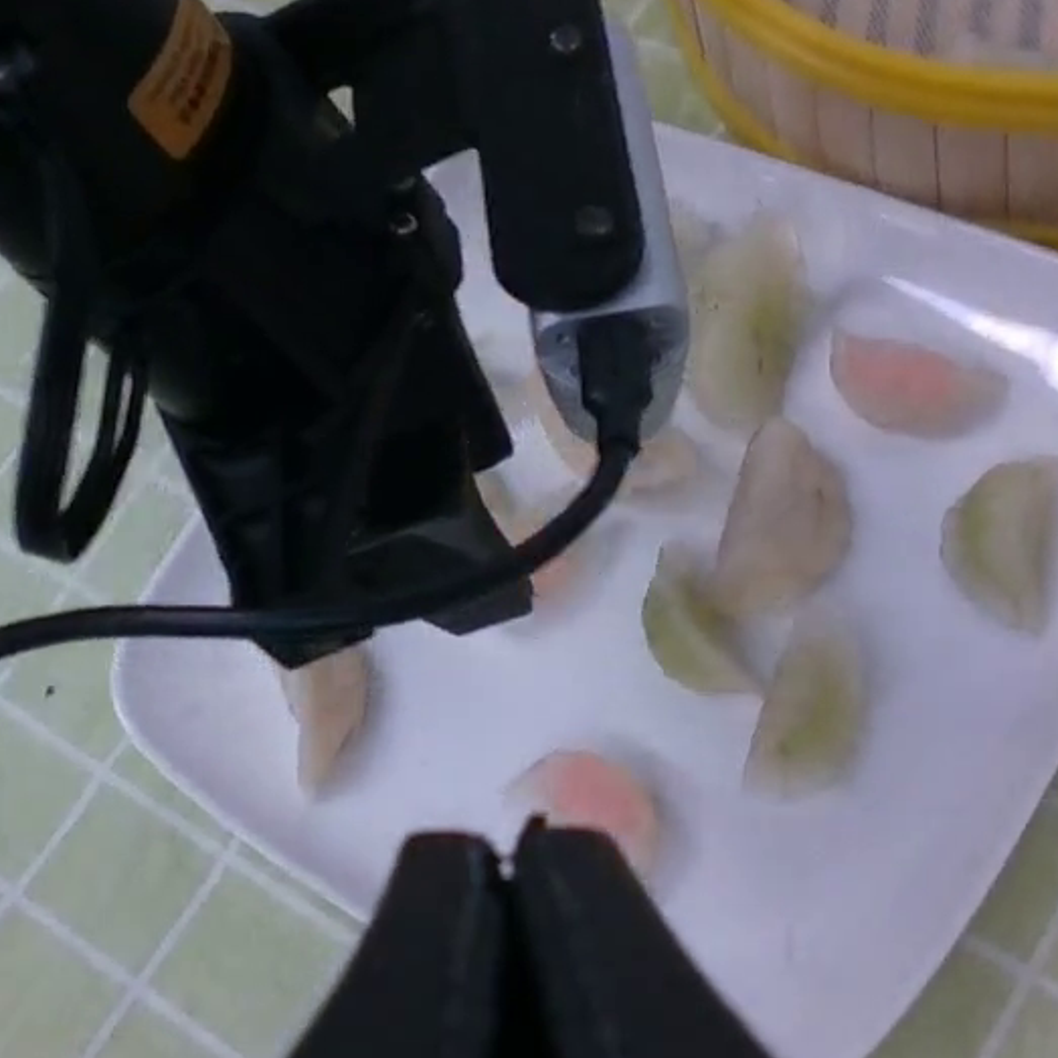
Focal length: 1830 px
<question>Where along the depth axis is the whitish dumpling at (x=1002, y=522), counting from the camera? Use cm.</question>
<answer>Approximately 47.4 centimeters</answer>
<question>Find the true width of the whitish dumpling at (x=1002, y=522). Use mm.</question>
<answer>Approximately 28 millimeters</answer>
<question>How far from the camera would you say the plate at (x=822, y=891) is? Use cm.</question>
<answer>Approximately 45.4 centimeters</answer>
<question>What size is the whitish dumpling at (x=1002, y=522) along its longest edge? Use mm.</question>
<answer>Approximately 41 millimeters</answer>
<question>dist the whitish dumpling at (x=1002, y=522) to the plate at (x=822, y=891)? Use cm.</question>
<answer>Approximately 10.6 centimeters</answer>
